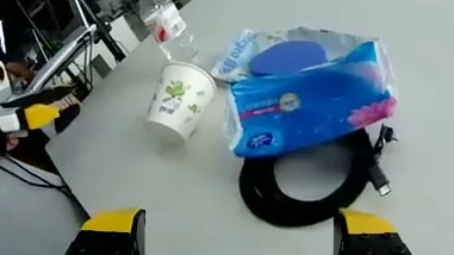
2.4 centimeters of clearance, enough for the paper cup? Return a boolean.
false
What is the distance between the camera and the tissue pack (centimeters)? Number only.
19.6
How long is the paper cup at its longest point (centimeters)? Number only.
9.1
